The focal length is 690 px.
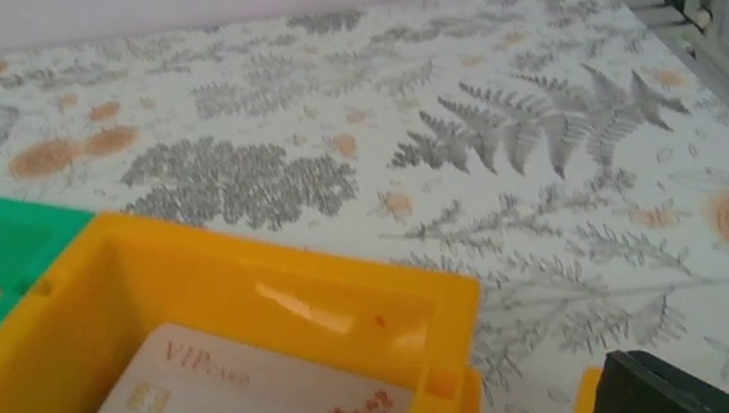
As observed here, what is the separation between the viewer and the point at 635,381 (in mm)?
95

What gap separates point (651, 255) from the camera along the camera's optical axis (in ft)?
0.962

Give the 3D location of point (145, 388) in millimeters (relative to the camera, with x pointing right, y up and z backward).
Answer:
(-65, -54, -201)

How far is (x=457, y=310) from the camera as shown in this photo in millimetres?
175

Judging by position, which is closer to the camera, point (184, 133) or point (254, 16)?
point (184, 133)

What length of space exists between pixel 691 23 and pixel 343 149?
10.87 inches

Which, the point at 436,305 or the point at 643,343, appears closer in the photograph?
the point at 436,305

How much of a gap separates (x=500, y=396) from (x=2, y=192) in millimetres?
281

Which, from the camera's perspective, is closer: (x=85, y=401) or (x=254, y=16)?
(x=85, y=401)

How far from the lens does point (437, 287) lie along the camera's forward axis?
0.181m

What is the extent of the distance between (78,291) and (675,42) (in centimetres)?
40.4

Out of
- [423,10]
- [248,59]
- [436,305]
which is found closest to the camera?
[436,305]

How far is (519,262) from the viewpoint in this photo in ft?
0.969

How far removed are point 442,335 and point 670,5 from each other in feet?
1.453

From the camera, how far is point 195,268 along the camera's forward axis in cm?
20.0

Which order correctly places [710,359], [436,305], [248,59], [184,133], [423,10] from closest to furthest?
1. [436,305]
2. [710,359]
3. [184,133]
4. [248,59]
5. [423,10]

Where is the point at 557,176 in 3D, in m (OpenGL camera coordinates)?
(0.089, 0.015, -0.337)

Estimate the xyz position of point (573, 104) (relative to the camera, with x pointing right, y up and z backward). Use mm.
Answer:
(111, 56, -384)

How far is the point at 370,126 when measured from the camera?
1.250ft

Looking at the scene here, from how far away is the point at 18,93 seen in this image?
44.8 centimetres

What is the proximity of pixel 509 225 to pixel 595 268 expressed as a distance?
0.131 ft

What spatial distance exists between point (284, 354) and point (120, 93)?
0.962 ft

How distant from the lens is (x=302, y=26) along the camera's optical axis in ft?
1.607
